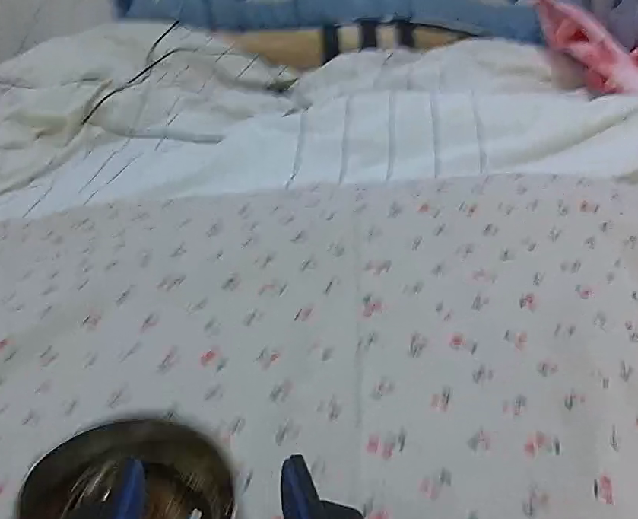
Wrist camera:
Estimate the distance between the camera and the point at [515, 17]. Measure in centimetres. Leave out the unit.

83.3

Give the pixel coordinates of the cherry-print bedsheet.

[477, 319]

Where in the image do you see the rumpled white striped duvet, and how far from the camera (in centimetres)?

[363, 128], 55.5 cm

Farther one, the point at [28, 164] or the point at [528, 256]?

point at [28, 164]

